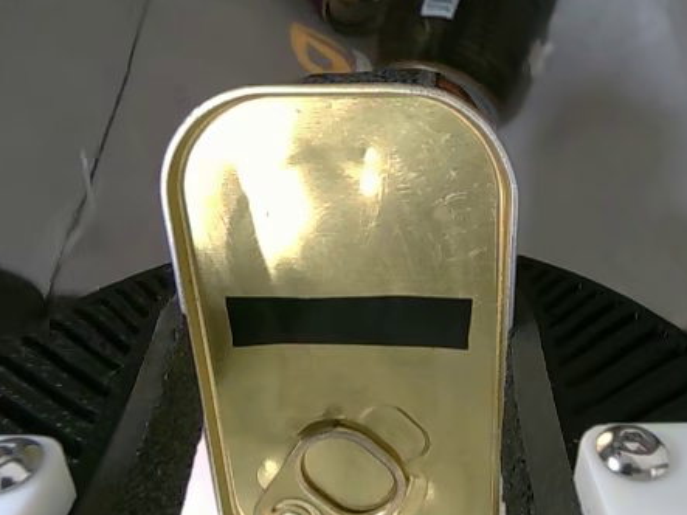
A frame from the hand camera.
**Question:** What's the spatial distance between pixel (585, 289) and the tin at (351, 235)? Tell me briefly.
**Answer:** Somewhere around 0.040 m.

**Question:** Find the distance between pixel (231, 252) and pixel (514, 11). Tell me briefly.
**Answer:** Somewhere around 0.202 m.

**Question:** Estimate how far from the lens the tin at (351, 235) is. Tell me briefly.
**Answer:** Maybe 0.097 m.

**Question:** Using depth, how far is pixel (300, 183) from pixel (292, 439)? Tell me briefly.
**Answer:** Estimated: 0.045 m.

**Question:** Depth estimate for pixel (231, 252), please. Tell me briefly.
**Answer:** About 0.100 m.

